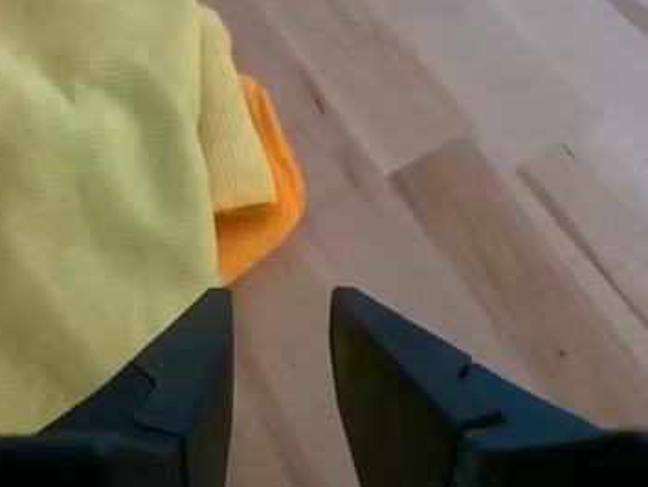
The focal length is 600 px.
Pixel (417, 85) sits 0.25 m from the camera.
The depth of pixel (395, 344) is 0.08 m.
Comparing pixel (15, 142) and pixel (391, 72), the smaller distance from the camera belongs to pixel (15, 142).
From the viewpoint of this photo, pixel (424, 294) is 0.22 m away.
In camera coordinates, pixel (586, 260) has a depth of 0.23 m.
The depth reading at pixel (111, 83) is 0.18 m.
